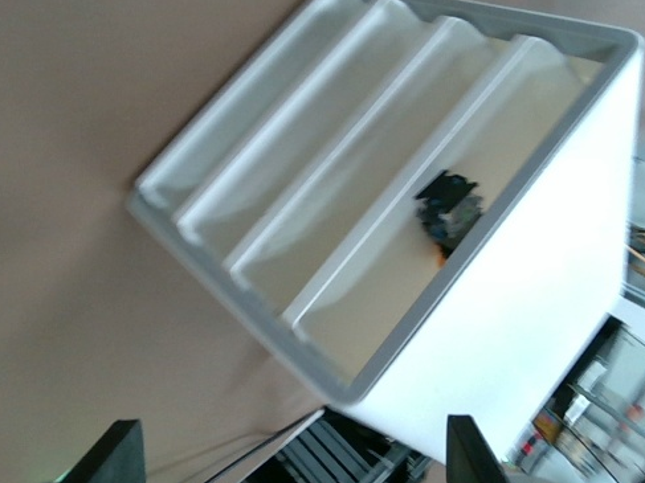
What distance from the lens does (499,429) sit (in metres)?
0.454

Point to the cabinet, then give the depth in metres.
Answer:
(538, 282), 0.350 metres

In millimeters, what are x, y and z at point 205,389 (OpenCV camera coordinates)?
(-140, 178, 621)

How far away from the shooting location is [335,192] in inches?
14.64

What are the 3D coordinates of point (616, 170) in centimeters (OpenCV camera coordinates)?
(21.0, -5.1, 35.9)

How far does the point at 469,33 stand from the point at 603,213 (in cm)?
16.8

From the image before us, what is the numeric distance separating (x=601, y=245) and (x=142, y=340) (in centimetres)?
43.5

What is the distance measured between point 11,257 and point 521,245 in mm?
371

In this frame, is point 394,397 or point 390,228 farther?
point 390,228

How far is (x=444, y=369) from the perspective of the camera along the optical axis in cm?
30.9

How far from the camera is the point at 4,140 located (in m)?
0.357

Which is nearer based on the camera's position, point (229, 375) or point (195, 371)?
point (195, 371)

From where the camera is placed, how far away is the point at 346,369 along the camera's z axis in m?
0.283

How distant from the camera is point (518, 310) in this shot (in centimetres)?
34.9

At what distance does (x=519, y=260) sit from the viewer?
312mm

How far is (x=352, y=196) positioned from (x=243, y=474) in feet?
1.823

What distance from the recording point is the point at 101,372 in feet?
1.657

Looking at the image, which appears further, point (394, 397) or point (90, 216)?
point (90, 216)
